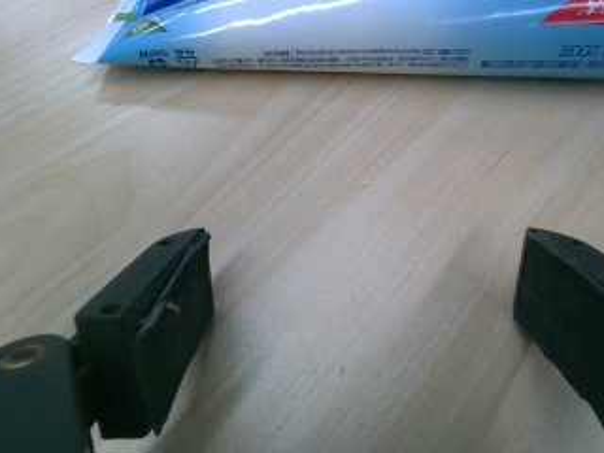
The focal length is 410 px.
Query: Give the depth of the point at [199, 138] relative to the camera.
Result: 13.2cm
Query: Camera-to-point at [353, 427] range?
Result: 8.9cm
Query: Please determine how far apart the point at [387, 338] and the point at [97, 131] are.
Result: 11.1cm
Query: Is it more than 10cm from the camera to the point at [163, 48]? (Y/N)
Result: Y
Query: Is it the point at [333, 267] or the point at [291, 99] that's closer to the camera?
Result: the point at [333, 267]
